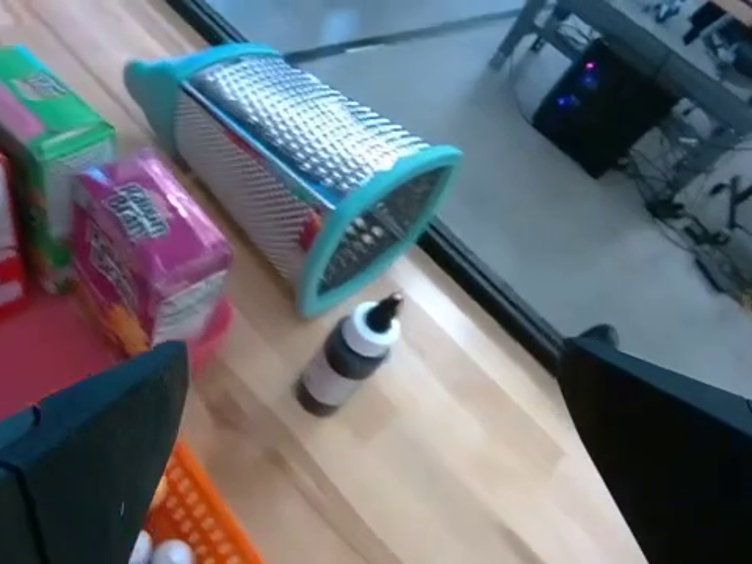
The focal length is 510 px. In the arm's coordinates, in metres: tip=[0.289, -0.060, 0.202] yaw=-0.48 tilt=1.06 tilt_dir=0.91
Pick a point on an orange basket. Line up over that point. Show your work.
Orange basket: at (190, 517)
Going straight down, the gripper lands at: (234, 551)
Error right in the image ≈ -0.027 m
Error up in the image ≈ 0.006 m
Image right, in the arm's axes = (cos(yaw), sin(yaw)) = (cos(-0.48), sin(-0.48)) = (0.887, -0.462)
Image up, in the arm's axes = (-sin(yaw), cos(yaw)) = (0.462, 0.887)
Move = error right × image right + error up × image up = -0.027 × (0.887, -0.462) + 0.006 × (0.462, 0.887) = (-0.021, 0.018) m
Target = tip + move = (0.289, -0.060) + (-0.021, 0.018) = (0.268, -0.042) m
Distance to move = √((-0.021)² + 0.018²) = 0.028 m
Lined up before the move (within 0.02 m)? 0.028 ≥ 0.02, so no
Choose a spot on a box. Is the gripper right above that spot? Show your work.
Box: at (151, 249)
Going straight down, the gripper lands at: (234, 551)
Error right in the image ≈ -0.065 m
Error up in the image ≈ 0.089 m
Image right, in the arm's axes = (cos(yaw), sin(yaw)) = (cos(-0.48), sin(-0.48)) = (0.887, -0.462)
Image up, in the arm's axes = (-sin(yaw), cos(yaw)) = (0.462, 0.887)
Move = error right × image right + error up × image up = -0.065 × (0.887, -0.462) + 0.089 × (0.462, 0.887) = (-0.017, 0.109) m
Target = tip + move = (0.289, -0.060) + (-0.017, 0.109) = (0.272, 0.049) m
Distance to move = √((-0.017)² + 0.109²) = 0.110 m
Lined up (within 0.02 m)? 0.110 ≥ 0.02, so no
